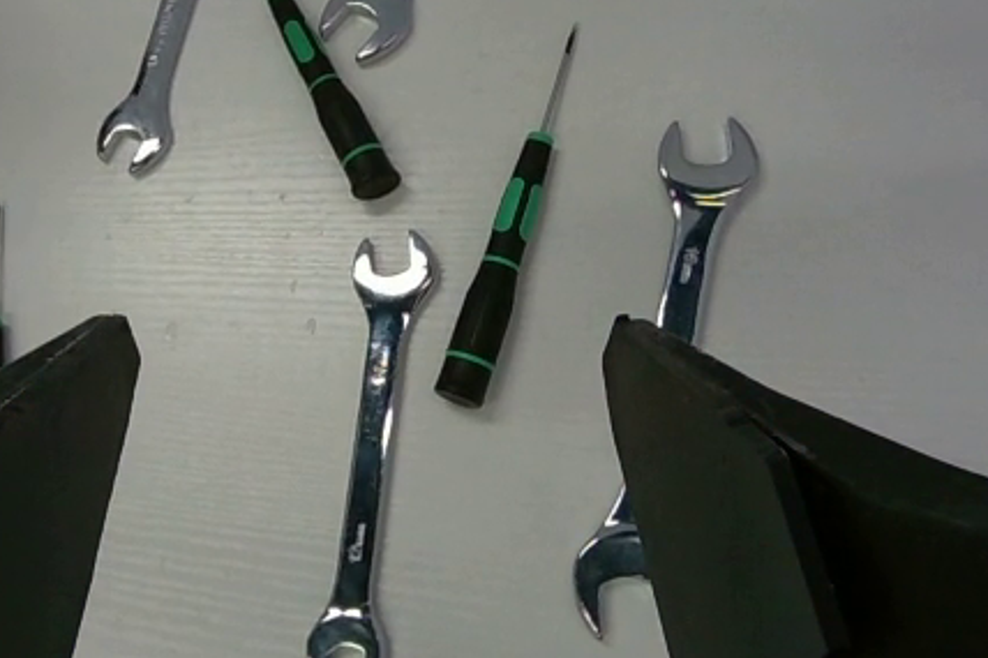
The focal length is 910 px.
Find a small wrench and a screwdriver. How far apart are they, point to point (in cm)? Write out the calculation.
Small wrench: pixel (372, 458), depth: about 29.6 cm
Screwdriver: pixel (504, 238), depth: about 30.3 cm
Gap in the image plane: about 8.4 cm
Depth gap = 30.3 - 29.6 = 0.7 cm
Distance = sqrt(gap in the image plane^2 + depth gap^2) = sqrt(8.4^2 + 0.7^2) = 8.4 cm
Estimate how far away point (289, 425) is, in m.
0.308
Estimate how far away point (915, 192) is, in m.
0.291
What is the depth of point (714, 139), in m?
0.310
